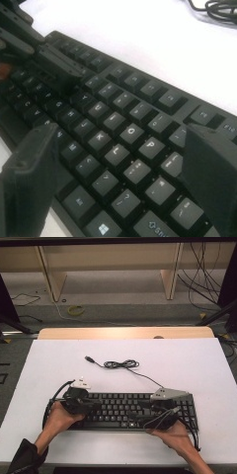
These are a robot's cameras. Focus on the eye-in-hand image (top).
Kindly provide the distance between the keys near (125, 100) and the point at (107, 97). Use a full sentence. The distance separating the keys near (125, 100) and the point at (107, 97) is roughly 1.7 cm.
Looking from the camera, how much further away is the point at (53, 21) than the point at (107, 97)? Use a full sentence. With the point at (107, 97) set to zero depth, the point at (53, 21) sits at 16.1 cm.
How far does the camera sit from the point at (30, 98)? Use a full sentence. The range from the camera to the point at (30, 98) is 23.8 cm.
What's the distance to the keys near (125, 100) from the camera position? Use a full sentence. Seen from the camera, the keys near (125, 100) lie at a depth of 19.8 cm.
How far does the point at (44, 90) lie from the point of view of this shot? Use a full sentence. Along the camera's viewing axis, the point at (44, 90) is 23.3 cm out.
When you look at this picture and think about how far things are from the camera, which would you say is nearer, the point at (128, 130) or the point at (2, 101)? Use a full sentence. In this photo, of the point at (128, 130) and the point at (2, 101), the one closer to the camera is the point at (128, 130).
